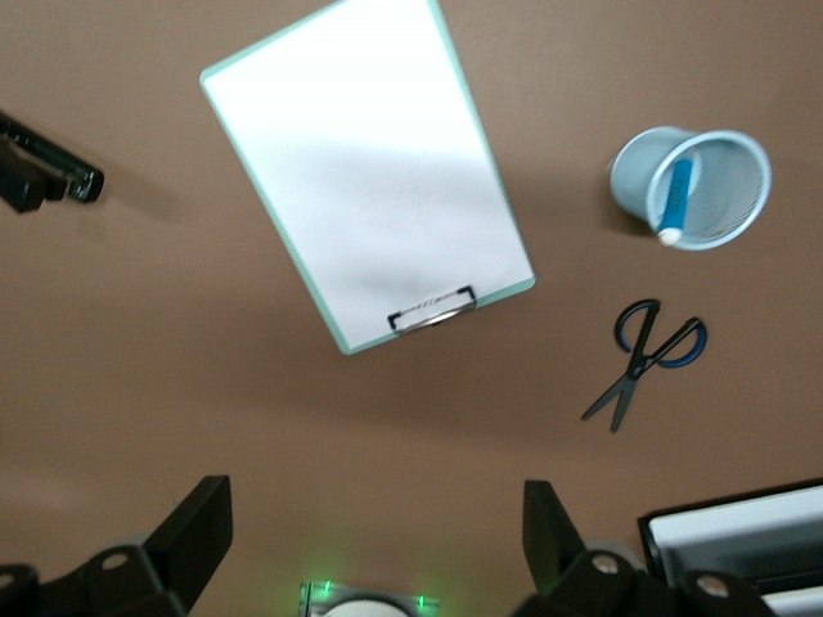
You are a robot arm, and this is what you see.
How far should the fingers shift up or down, in the wrist frame, to be in line with the clipboard at (347, 115) in centimeters? Answer in a sentence.
Nudge it 20.5 cm up.
How much more must the gripper move forward for its fingers to be level with the blue marker at (670, 232) in centimeters? Tell me briefly.
Around 21.9 cm to go.
fingertips to the clipboard at (347, 115), forward component along the gripper's pointing direction only in centimeters? Tell me briefly.
32.0 cm more.
Compared with the jaws, is the blue marker at (670, 232) on the left or the right? Tell me briefly.
Hmm, right.
Straight-line distance, gripper fingertips to the cup at (729, 179) in centimeters? Answer in a sentence.
The cup at (729, 179) is 40.6 cm away.
left or right for the clipboard at (347, 115)
Tell me briefly.
Left.
How much up-down offset separates the blue marker at (670, 232) from the TCP's approach line in the tool frame in centimeters? Answer in a sentence.
Move 9.4 cm up.
